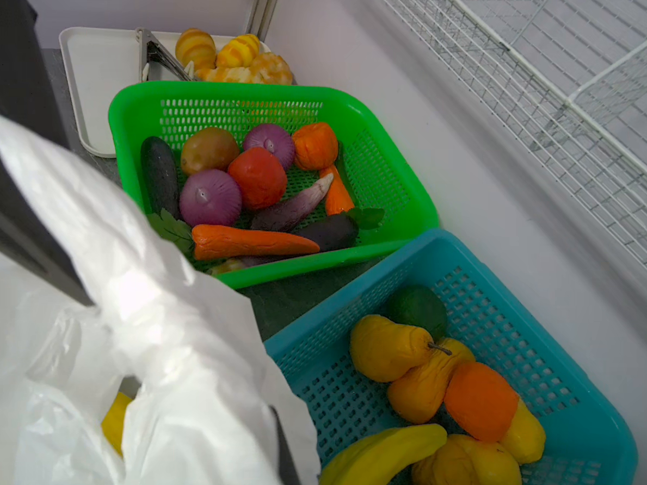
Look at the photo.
Measured from the camera, the surface at (17,5) is 63 mm away.
The actual distance between the surface at (84,23) and the surface at (378,147) is close to 506 mm.
As the crow flies, the surface at (506,297) to the surface at (321,266) is 220 mm.
Between the surface at (480,304) and the surface at (378,147), the one closer to the camera is the surface at (480,304).
As for the surface at (321,266) and the surface at (84,23), the farther away is the surface at (84,23).
The distance from the camera to the surface at (416,134) comes out to 526 mm.
The camera is separated from the surface at (506,297) by 460 mm.
